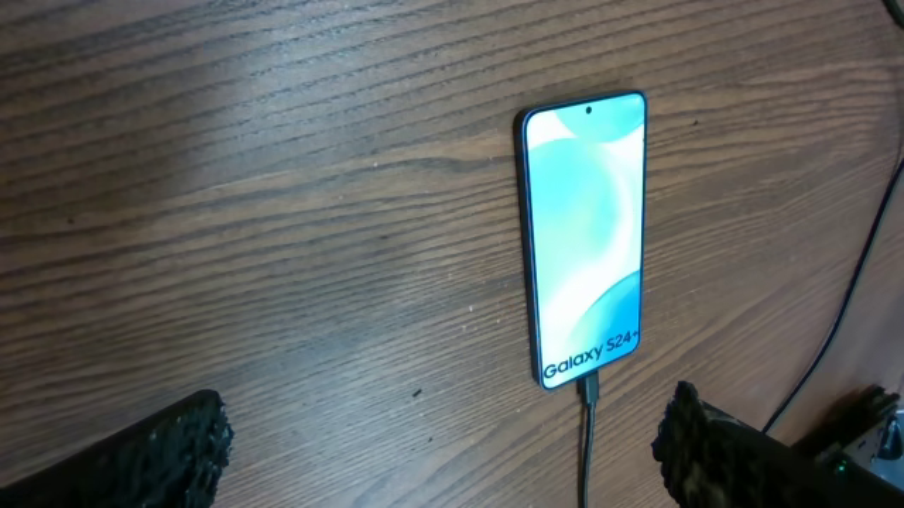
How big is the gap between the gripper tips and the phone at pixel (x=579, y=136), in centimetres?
That's about 16 centimetres.

